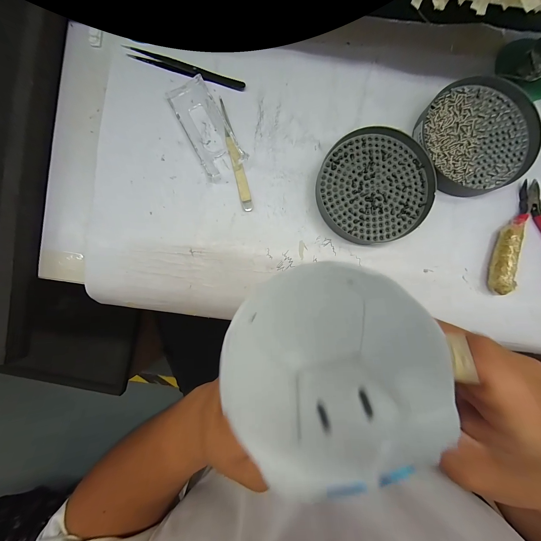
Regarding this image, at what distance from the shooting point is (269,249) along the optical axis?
0.241 metres

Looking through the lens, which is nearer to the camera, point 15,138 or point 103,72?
point 15,138

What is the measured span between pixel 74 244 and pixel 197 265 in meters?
0.138

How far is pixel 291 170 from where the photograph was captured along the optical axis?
0.246 m

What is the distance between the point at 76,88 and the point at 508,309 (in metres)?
0.528

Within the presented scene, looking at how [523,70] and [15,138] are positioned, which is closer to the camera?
[15,138]

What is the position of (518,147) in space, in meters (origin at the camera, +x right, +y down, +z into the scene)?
(0.254, -0.126, 0.234)

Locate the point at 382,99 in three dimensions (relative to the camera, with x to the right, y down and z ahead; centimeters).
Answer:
(12.1, -18.4, 24.5)

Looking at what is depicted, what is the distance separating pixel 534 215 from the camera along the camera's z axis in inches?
9.37

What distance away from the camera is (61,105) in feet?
0.835

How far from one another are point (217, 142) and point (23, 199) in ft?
0.670

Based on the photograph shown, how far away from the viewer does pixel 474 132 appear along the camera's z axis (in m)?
0.234

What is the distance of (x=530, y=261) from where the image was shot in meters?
0.241

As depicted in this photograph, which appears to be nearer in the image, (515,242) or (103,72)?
(515,242)

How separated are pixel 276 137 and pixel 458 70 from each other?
207mm

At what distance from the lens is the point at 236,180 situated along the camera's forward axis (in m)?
0.246

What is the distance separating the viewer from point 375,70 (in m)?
0.244

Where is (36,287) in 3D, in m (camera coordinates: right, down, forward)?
(-0.254, 0.018, 0.248)

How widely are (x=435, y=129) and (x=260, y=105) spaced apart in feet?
0.603

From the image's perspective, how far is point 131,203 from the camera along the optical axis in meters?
0.244

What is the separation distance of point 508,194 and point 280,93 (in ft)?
0.882
